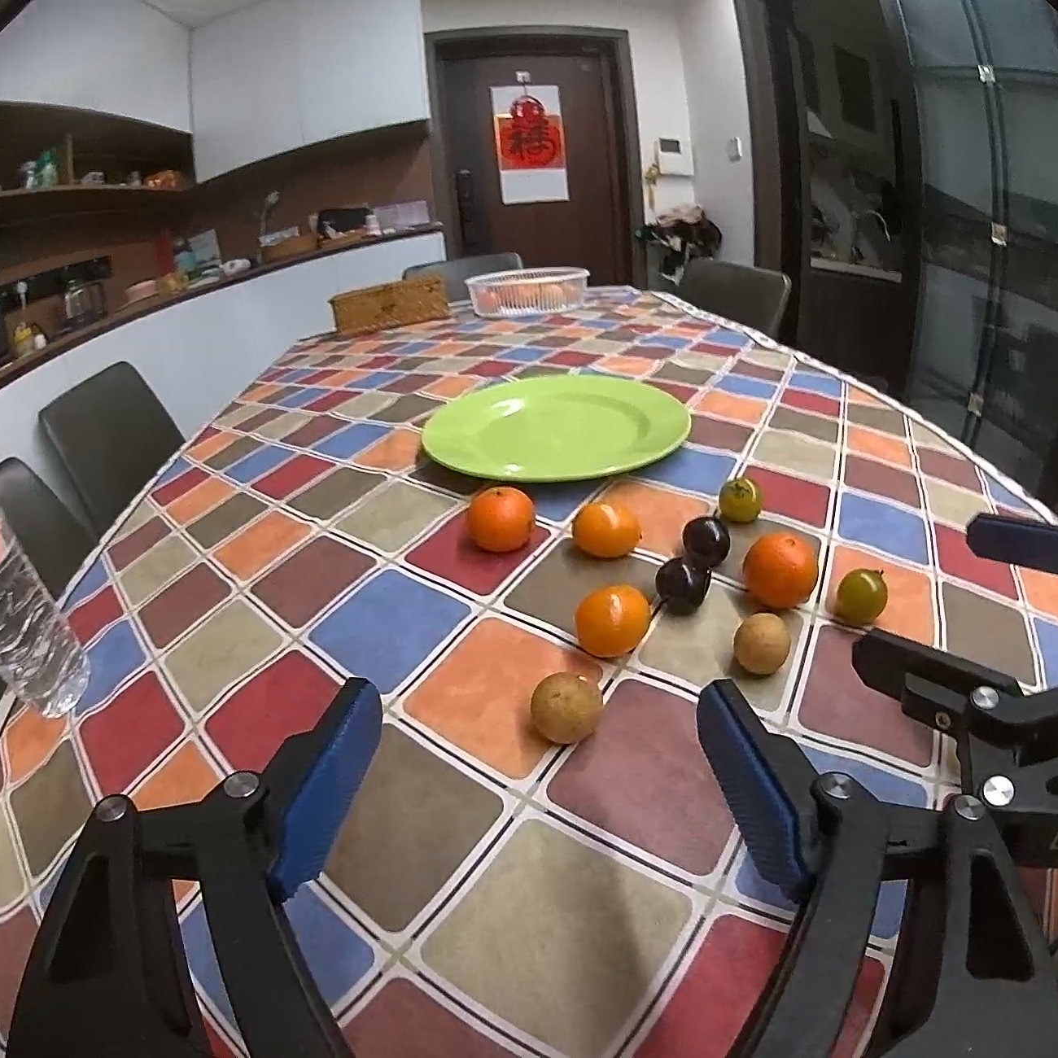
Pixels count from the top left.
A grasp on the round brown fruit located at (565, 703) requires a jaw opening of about 2.7 centimetres.
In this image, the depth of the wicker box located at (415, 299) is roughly 94.8 centimetres.
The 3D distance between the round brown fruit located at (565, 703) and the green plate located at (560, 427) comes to 29.3 centimetres.
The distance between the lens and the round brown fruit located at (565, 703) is 17.6 centimetres.
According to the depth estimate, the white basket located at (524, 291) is 89.3 centimetres from the camera.
